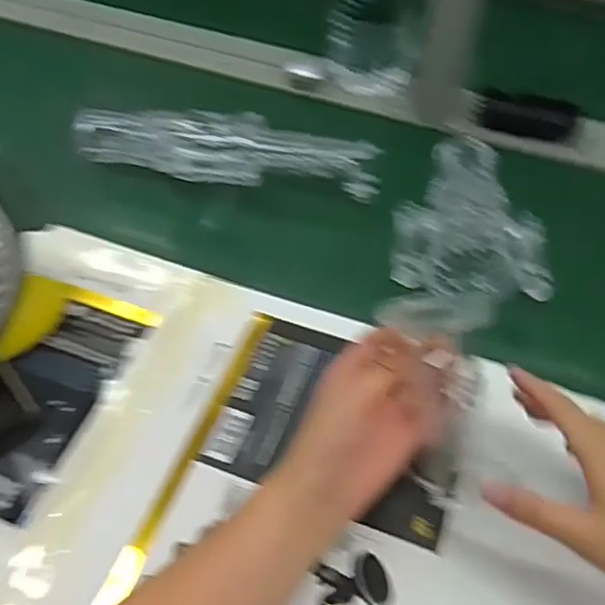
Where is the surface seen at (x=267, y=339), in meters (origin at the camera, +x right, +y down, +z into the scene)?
(-0.030, 0.031, 0.541)

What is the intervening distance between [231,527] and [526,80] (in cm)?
107.3

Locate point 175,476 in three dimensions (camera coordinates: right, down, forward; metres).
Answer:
(-0.092, 0.126, 0.463)

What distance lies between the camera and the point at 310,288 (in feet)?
3.303

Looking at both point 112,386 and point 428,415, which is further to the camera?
point 112,386

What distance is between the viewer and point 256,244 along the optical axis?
3.238ft

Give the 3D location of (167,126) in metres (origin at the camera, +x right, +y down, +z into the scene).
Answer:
(-0.133, -0.174, 0.631)

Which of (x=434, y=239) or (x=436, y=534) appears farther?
(x=434, y=239)

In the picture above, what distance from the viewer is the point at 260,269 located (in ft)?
3.299

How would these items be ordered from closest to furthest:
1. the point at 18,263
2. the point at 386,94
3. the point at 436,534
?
1. the point at 436,534
2. the point at 18,263
3. the point at 386,94

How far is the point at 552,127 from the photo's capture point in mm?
725

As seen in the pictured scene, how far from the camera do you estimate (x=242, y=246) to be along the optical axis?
988 mm

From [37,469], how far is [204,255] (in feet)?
1.817

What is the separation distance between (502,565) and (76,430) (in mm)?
321

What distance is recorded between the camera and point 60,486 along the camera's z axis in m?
0.461

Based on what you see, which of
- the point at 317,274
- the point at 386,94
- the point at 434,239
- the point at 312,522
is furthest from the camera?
the point at 317,274

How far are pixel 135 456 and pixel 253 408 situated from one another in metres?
0.095

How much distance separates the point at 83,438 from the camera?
0.483 metres

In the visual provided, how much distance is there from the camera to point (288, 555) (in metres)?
0.383

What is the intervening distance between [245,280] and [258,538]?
0.665 metres

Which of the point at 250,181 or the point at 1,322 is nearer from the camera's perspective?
the point at 1,322

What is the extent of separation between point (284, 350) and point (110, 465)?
163 mm

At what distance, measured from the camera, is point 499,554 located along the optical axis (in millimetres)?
427
